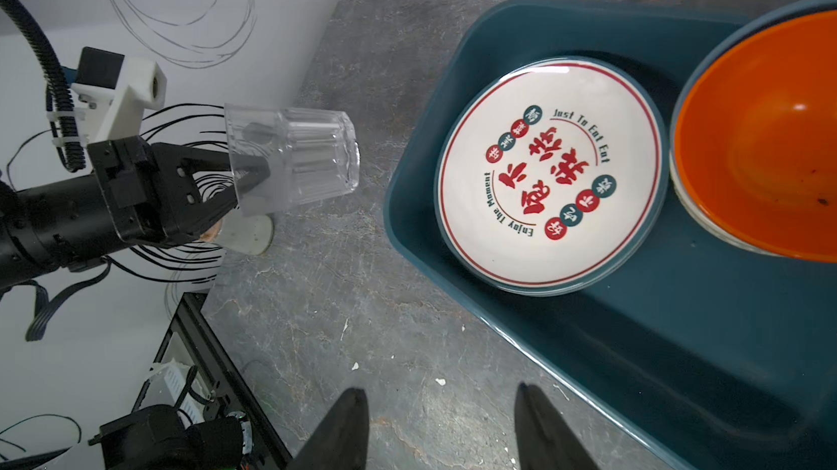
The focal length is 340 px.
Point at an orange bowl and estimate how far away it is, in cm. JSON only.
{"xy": [814, 133], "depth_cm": 18.2}
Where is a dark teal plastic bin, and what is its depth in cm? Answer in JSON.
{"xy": [647, 353], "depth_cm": 25.4}
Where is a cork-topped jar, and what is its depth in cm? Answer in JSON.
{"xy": [244, 232], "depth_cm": 51.7}
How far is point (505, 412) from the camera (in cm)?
30.1
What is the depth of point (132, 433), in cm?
35.7
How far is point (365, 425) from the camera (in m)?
0.09
